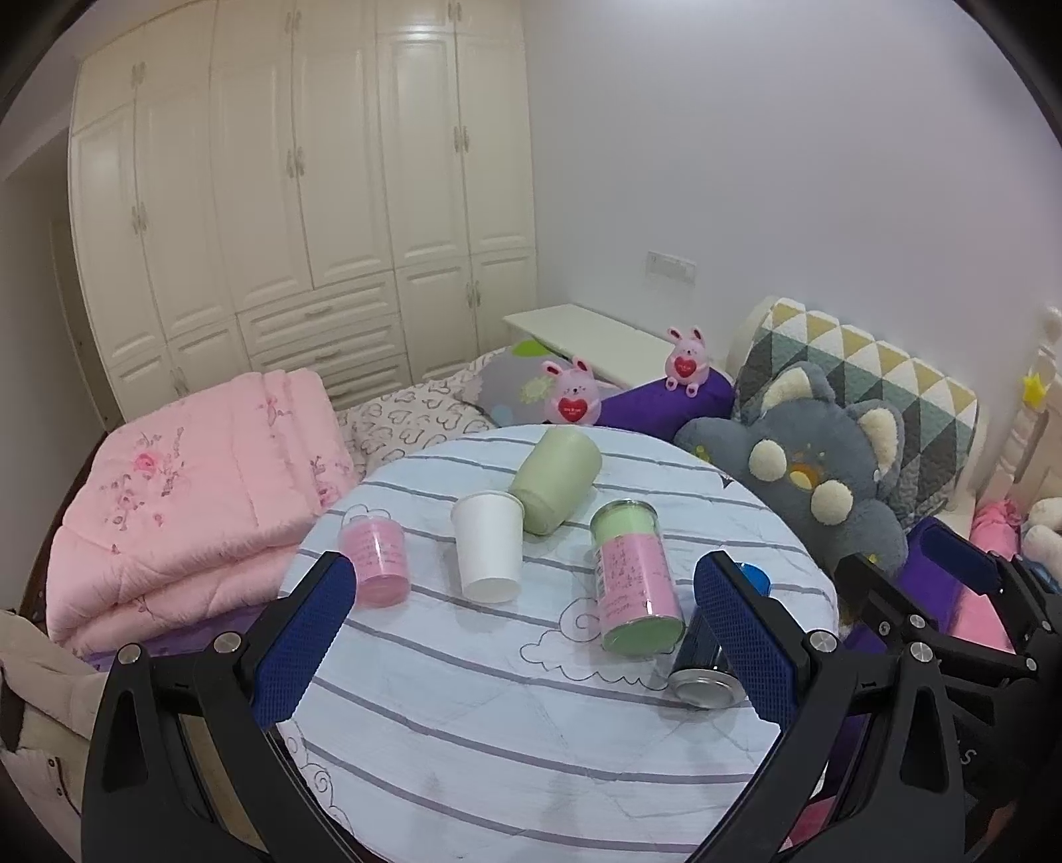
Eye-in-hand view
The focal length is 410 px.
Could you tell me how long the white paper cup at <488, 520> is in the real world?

10.4 cm

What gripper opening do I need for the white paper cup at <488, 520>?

5.8 cm

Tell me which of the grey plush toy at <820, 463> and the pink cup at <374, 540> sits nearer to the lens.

the pink cup

